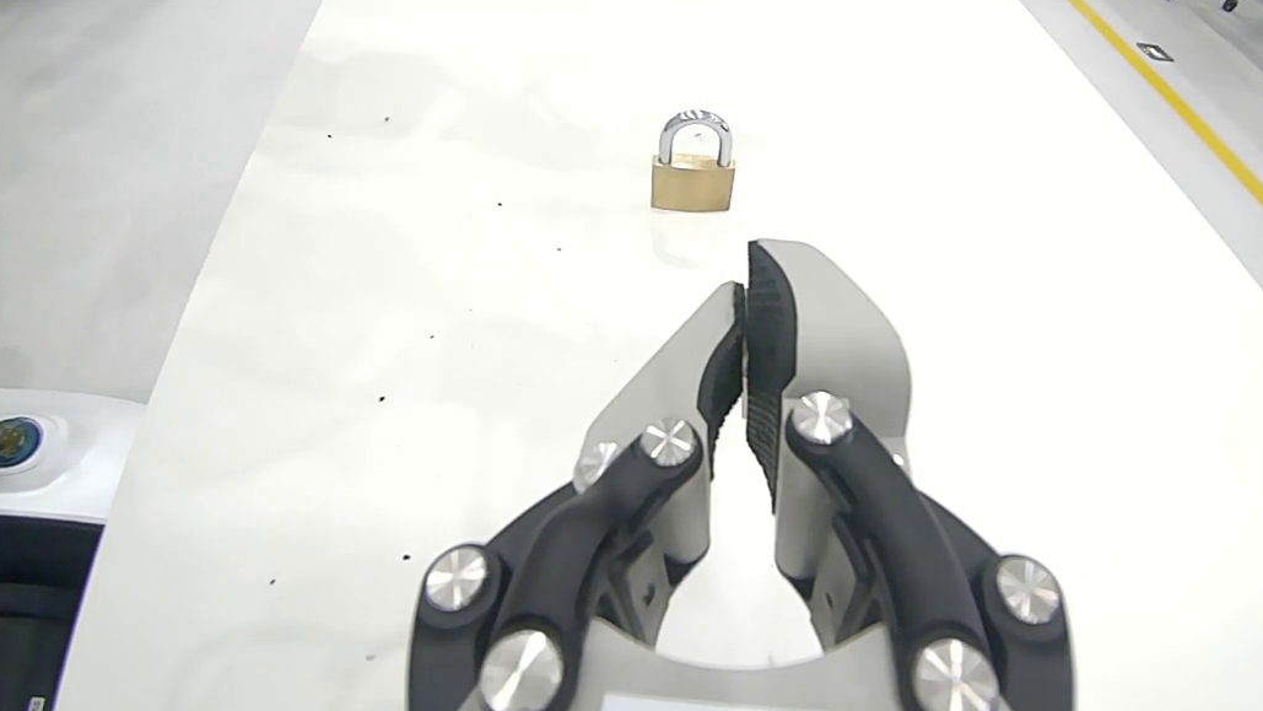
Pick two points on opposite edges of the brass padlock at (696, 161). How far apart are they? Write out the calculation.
Physical span ≈ 4.2 cm
Opposite edges: (654, 161), (733, 161)
Span in pixels = 733 - 654 = 79 px
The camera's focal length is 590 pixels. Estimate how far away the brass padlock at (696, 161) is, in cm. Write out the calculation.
Depth = focal length · physical span / span in pixels = 590 · 4.2 / 79 = 31.4 cm
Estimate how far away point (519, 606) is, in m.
0.066
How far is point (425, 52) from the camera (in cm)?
40.8
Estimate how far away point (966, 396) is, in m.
0.284
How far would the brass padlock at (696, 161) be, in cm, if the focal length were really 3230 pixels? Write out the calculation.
Depth = focal length · physical span / span in pixels = 3230 · 4.2 / 79 = 171.7 cm
